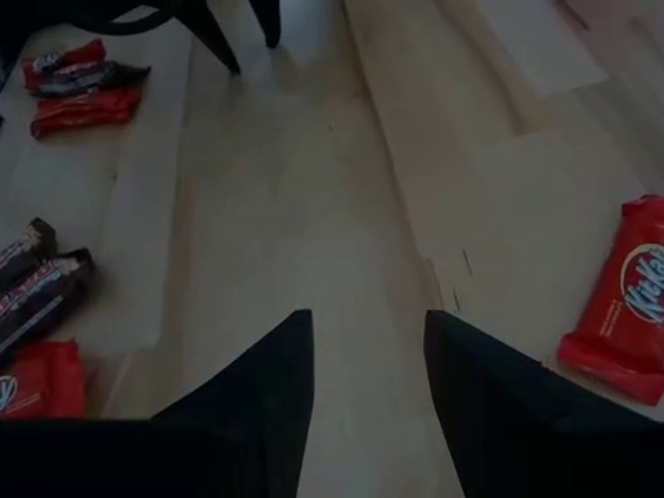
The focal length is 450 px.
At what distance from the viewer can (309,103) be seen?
31.1 cm

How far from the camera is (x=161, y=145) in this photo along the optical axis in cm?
32.1

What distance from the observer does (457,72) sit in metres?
0.29

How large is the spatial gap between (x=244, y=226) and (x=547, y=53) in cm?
22.0

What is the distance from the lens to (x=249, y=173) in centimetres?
28.4

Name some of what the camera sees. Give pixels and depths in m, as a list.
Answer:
- red bar (639, 296): 0.177 m

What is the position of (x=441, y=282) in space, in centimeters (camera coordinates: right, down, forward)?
(5.2, 1.6, 21.2)

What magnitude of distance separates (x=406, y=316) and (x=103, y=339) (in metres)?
0.16

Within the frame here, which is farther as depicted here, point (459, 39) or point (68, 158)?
point (68, 158)

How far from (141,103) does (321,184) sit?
7.52 inches

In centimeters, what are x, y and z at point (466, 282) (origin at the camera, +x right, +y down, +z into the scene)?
(6.3, 1.6, 20.9)

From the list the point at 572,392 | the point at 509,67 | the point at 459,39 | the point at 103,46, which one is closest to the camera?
the point at 572,392

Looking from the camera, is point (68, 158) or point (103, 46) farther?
point (103, 46)

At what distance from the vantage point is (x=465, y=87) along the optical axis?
0.935 feet

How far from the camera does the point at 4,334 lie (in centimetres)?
23.4

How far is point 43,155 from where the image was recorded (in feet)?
1.14

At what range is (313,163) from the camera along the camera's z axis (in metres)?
0.28

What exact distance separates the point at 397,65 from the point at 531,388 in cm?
28.7
